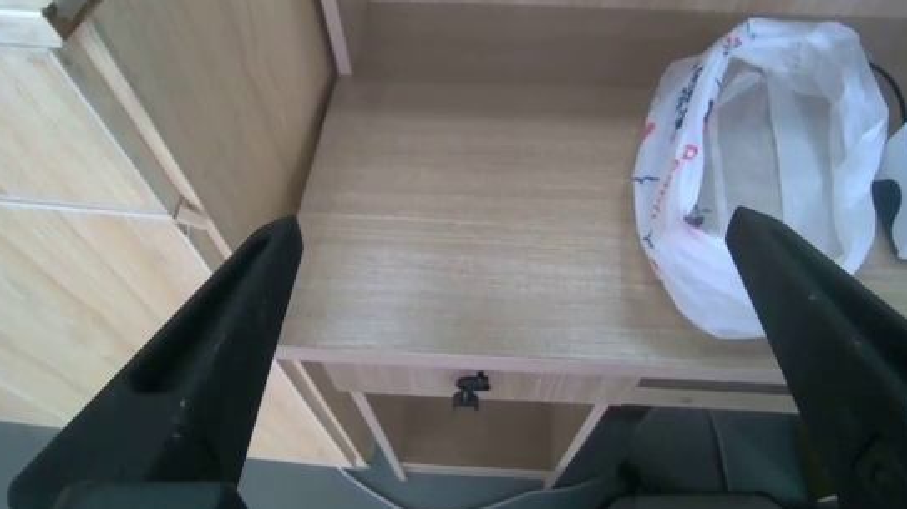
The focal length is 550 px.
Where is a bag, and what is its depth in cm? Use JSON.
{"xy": [767, 119], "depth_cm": 55.8}
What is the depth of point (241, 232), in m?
0.438
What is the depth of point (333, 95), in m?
0.582
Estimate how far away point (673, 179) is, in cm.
40.9
